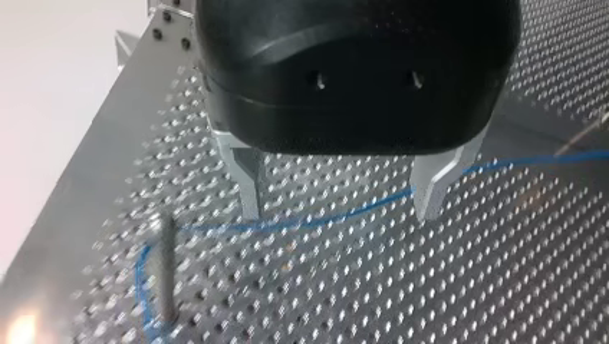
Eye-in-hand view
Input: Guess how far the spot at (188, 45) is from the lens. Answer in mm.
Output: Roughly 457 millimeters from the viewpoint.
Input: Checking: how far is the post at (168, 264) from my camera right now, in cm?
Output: I'd estimate 22.5 centimeters.
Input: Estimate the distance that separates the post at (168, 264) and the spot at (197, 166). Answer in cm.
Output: It's about 17.4 centimeters.
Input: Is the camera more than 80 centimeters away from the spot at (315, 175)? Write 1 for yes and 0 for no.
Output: 0
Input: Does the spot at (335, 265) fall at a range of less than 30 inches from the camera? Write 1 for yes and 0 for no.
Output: 1
